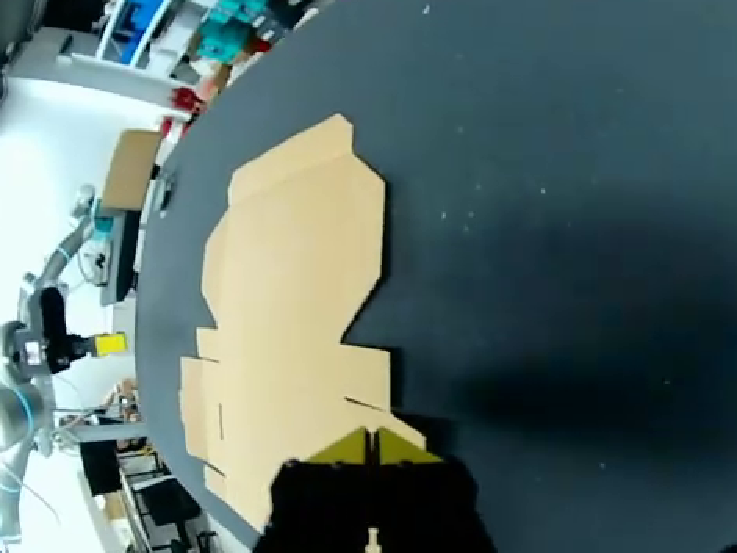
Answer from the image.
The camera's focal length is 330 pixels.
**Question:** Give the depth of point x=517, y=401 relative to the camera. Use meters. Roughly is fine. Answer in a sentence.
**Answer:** The camera is separated from point x=517, y=401 by 0.14 m.

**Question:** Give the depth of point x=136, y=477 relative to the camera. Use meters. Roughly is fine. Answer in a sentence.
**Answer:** The camera is separated from point x=136, y=477 by 1.62 m.

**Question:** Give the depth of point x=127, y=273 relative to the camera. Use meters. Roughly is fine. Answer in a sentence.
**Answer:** The camera is separated from point x=127, y=273 by 1.09 m.

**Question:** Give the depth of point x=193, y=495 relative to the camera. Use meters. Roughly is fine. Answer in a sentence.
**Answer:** The camera is separated from point x=193, y=495 by 0.39 m.

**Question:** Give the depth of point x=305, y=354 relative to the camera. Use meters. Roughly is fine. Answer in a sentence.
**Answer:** The camera is separated from point x=305, y=354 by 0.24 m.

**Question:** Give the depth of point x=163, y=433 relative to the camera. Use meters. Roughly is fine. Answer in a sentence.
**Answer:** The camera is separated from point x=163, y=433 by 0.48 m.

